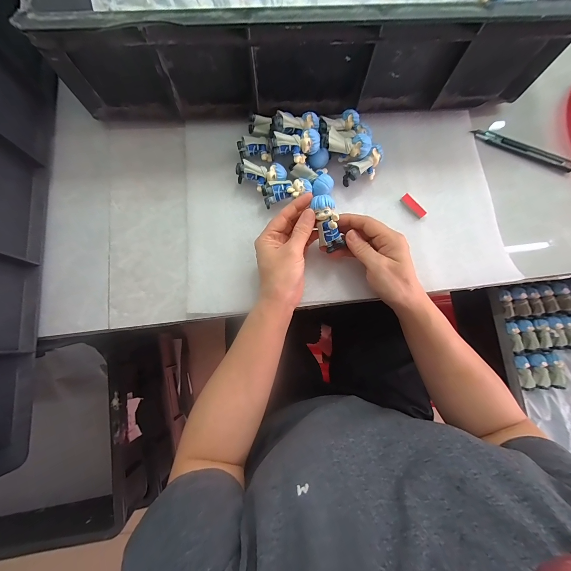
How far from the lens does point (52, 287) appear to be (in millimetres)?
328

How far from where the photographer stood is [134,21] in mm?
257

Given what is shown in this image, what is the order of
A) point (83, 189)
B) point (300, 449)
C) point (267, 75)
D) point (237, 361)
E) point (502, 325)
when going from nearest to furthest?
point (300, 449)
point (237, 361)
point (267, 75)
point (83, 189)
point (502, 325)

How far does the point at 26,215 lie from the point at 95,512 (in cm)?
66.1

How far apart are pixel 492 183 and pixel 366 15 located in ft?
0.855

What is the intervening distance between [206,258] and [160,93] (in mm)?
212

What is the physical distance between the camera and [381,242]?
0.935ft

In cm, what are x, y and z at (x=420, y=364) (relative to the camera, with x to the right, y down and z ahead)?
(16.4, 9.5, 32.4)

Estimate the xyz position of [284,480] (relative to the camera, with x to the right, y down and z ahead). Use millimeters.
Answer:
(-1, 155, 213)

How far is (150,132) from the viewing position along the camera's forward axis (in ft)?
1.243

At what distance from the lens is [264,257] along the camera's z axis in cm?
28.7

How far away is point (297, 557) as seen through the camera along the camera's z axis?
0.519ft

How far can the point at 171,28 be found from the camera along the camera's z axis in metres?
0.262

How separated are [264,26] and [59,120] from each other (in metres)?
0.321

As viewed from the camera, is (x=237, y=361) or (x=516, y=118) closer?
(x=237, y=361)

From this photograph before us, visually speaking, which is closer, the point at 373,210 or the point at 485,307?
the point at 373,210

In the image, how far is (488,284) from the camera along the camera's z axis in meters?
0.322

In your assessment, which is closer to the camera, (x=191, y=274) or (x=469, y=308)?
(x=191, y=274)

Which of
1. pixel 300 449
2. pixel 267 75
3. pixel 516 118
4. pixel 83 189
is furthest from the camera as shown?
pixel 516 118

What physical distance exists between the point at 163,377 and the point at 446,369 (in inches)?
31.19

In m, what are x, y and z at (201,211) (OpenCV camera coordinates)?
(-0.111, -0.098, 0.351)

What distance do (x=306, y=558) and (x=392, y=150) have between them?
0.424 m

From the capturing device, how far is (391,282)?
0.277 metres
